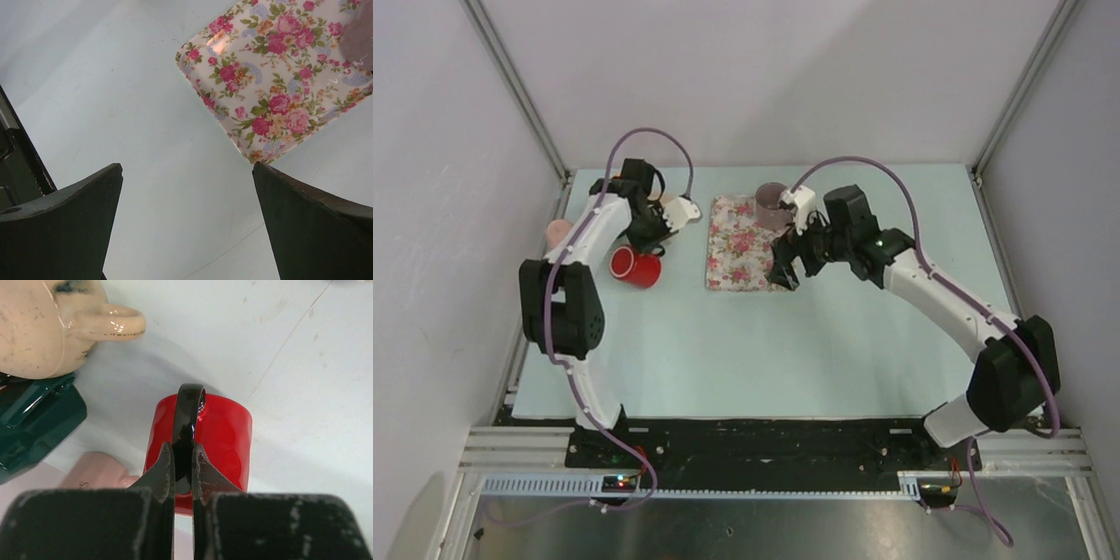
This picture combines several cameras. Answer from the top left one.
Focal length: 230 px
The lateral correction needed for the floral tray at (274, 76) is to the right.
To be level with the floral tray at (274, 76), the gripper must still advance 0.195 m.
